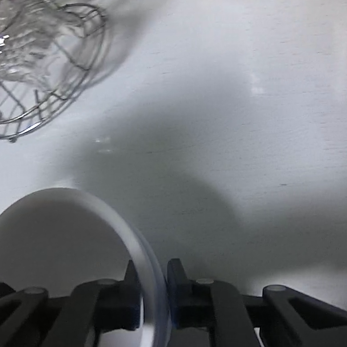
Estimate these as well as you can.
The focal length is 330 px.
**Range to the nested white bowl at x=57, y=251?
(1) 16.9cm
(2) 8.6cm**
(1)

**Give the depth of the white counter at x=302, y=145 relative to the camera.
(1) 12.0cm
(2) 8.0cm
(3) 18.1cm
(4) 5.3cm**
(3)

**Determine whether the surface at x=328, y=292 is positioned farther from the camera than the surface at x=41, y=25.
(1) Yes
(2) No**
(2)

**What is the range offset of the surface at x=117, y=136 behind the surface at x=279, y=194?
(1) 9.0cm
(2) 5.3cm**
(2)

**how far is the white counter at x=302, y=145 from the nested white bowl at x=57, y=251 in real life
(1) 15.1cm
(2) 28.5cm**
(1)

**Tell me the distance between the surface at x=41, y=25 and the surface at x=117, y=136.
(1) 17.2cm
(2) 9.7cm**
(2)

